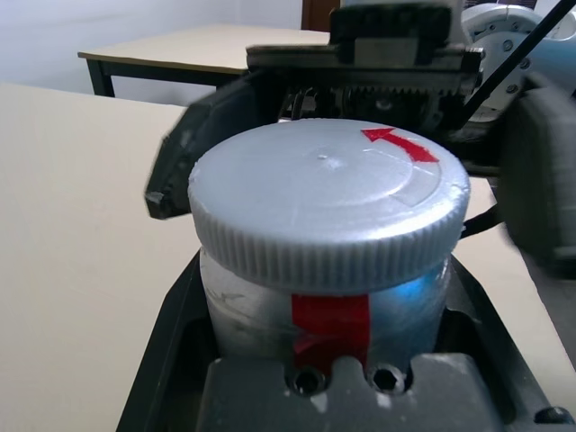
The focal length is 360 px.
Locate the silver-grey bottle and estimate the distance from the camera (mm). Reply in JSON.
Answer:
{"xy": [324, 310], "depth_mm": 69}

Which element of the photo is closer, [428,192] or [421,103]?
[428,192]

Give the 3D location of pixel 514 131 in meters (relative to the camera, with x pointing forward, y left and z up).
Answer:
(0.110, -0.071, 0.027)

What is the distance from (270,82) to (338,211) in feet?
0.336

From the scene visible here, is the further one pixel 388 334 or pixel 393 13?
pixel 393 13

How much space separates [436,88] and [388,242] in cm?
10.2

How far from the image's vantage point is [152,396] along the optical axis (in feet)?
0.214

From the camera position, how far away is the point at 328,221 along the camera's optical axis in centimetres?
6.6

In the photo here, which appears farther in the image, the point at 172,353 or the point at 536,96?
the point at 536,96

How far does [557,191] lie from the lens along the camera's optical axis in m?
0.076

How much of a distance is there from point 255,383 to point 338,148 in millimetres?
58

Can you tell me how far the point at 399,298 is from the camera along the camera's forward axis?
7.1cm

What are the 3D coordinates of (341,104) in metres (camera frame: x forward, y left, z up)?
(0.155, -0.023, 0.050)

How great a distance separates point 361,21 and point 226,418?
14.1 centimetres

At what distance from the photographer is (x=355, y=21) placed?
137mm

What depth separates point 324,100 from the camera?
15.6cm

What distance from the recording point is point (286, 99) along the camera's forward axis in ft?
0.521

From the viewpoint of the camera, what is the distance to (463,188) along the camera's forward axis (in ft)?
0.243
